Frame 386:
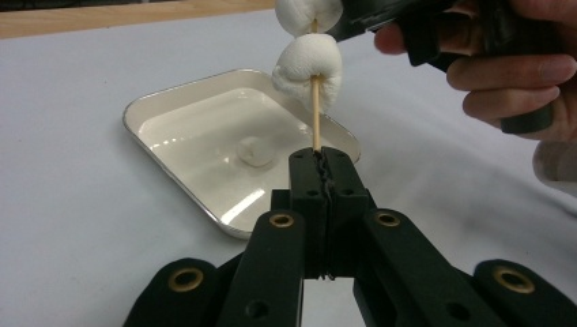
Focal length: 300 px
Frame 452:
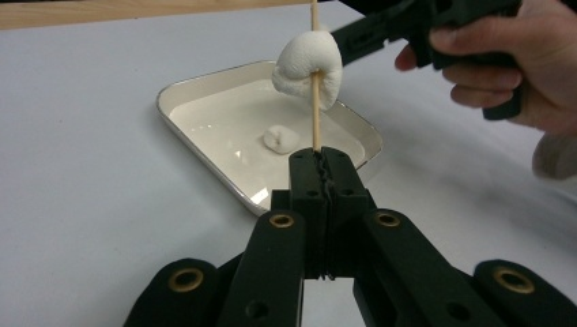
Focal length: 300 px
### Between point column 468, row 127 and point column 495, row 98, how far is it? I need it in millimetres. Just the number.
171

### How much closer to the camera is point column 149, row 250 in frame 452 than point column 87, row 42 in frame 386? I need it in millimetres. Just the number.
129

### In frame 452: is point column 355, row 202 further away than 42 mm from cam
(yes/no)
yes

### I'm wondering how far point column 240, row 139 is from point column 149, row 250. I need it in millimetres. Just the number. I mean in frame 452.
109

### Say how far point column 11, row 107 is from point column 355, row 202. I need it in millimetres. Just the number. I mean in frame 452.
253

